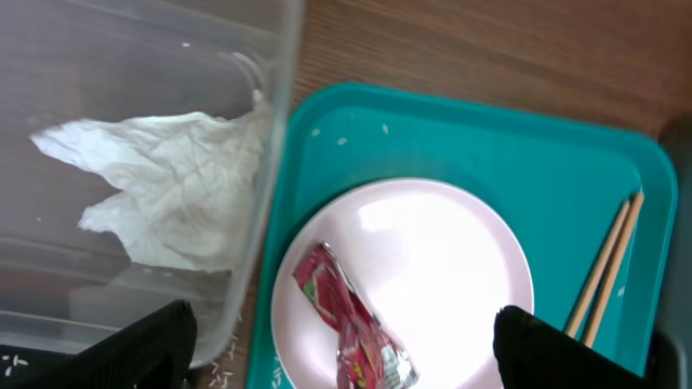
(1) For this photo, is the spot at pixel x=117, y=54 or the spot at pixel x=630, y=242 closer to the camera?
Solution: spot at pixel x=117, y=54
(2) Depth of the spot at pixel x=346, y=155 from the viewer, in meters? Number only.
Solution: 0.257
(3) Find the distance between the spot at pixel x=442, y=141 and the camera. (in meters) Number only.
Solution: 0.264
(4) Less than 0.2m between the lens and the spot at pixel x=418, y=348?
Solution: No.
